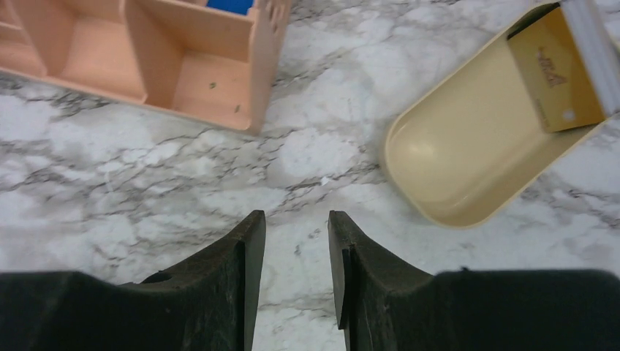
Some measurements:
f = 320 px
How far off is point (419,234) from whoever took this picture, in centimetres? 27.6 centimetres
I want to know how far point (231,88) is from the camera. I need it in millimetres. 274 millimetres
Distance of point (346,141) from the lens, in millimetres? 277 millimetres
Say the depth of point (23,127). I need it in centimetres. 28.2 centimetres
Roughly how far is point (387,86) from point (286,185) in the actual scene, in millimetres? 123 millimetres
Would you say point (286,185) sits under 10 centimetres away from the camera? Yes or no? no
